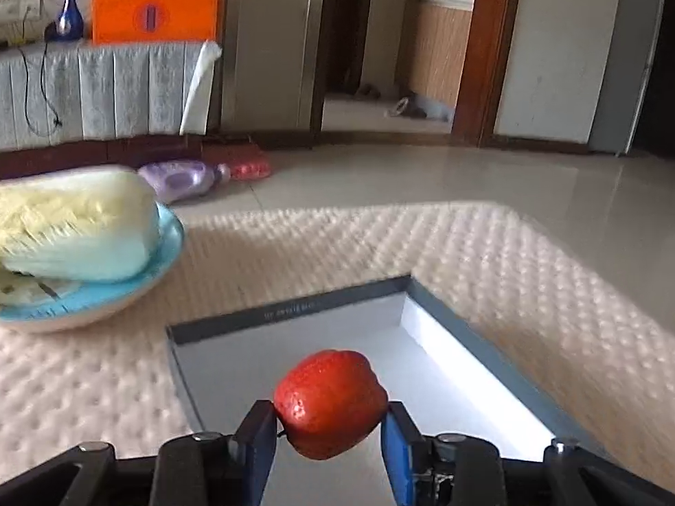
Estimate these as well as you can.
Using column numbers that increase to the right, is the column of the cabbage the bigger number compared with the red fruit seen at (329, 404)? no
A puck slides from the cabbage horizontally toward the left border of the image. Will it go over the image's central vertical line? no
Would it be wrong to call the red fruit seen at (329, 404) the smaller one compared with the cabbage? no
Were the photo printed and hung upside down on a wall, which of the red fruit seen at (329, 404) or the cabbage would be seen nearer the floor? the cabbage
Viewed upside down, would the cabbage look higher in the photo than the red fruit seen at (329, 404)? no
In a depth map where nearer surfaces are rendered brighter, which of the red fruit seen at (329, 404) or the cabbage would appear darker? the cabbage
